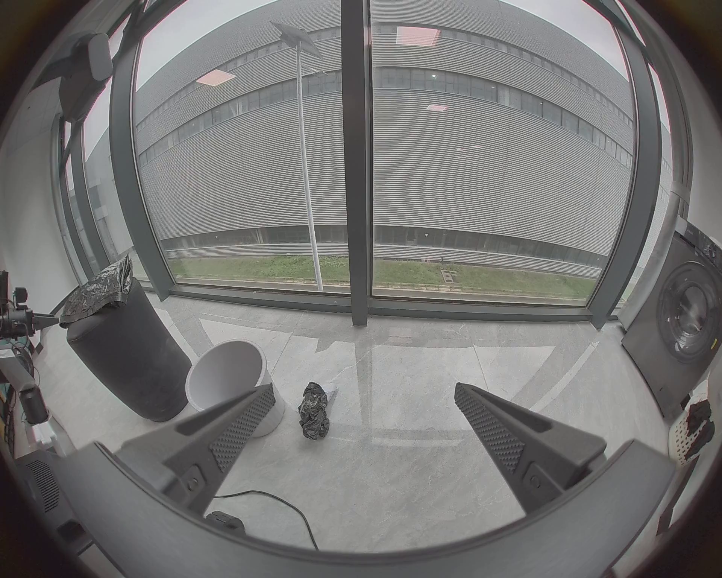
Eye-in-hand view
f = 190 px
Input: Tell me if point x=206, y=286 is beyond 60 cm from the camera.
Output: yes
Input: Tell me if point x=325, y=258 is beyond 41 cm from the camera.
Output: yes
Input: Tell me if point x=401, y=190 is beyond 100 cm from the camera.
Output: no
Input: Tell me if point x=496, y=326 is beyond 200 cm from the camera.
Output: no
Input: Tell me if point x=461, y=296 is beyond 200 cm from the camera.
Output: no
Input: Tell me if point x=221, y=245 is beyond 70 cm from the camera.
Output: yes
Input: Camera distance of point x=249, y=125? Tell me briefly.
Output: It's roughly 56.0 cm from the lens.
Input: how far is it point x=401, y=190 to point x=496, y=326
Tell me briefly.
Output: I'd say 76.1 cm.
